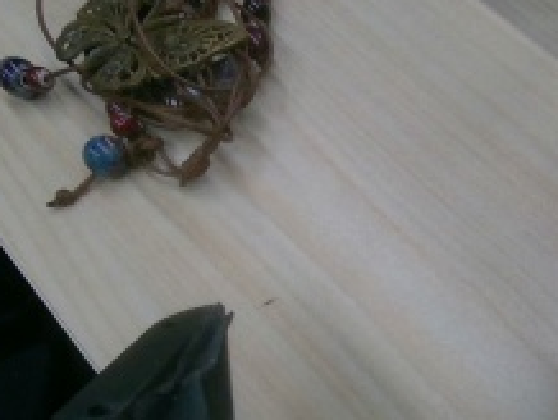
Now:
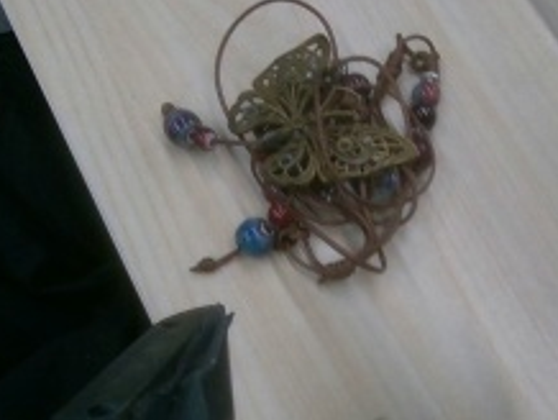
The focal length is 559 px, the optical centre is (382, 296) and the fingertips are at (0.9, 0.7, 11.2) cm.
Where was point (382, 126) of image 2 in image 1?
[212, 23]
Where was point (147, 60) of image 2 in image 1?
out of view
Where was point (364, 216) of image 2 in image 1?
[209, 106]
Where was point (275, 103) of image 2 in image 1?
[100, 25]
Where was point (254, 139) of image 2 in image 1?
[83, 60]
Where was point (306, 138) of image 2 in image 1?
[133, 46]
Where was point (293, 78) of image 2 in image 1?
[115, 0]
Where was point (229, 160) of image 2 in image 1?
[71, 96]
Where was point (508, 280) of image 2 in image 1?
[375, 140]
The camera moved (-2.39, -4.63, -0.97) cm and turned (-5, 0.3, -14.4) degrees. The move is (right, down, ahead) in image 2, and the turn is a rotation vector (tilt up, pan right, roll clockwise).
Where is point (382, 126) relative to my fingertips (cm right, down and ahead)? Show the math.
Same point in image 1: (212, 23)
Lens distortion: small
Corrected for the turn = (212, 23) rotated by (5, -0.3, 14.4) degrees = (283, -77)
Shift in y = -77 − 126 = -203 px
Pixels from centre = -77 − 296 = -373 px
Depth = (focal length × move down − pixels from centre × move ahead) ÷ shift = (559 × (-4.63) − (-373) × (-0.97)) ÷ (-203) = (-2588.17 − 361.81) ÷ (-203) = -2949.98 ÷ (-203) = 14.5 cm
Right of the camera = (x − centre x) × depth ÷ focal length = (382 − 382) × 14.5 ÷ 559 = 0.0 cm
Down from the camera = (y − centre y) × depth ÷ focal length = (126 − 296) × 14.5 ÷ 559 = -4.4 cm
Offset = (right, down, depth) − fingertips = (0.0, -4.4, 14.5) − (0.9, 0.7, 11.2) = (-0.9, -5.1, 3.3) cm
Between the fingers? no
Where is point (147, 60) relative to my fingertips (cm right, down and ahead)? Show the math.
Same point in image 1: out of view, so can't triangulate
Estimated depth ≈ 15.5 cm
Right of the camera = (x − centre x) × depth ÷ focal length = (147 − 382) × 15.5 ÷ 559 = -6.5 cm
Down from the camera = (y − centre y) × depth ÷ focal length = (60 − 296) × 15.5 ÷ 559 = -6.5 cm
Offset = (right, down, depth) − fingertips = (-6.5, -6.5, 15.5) − (0.9, 0.7, 11.2) = (-7.4, -7.2, 4.3) cm
Between the fingers? no
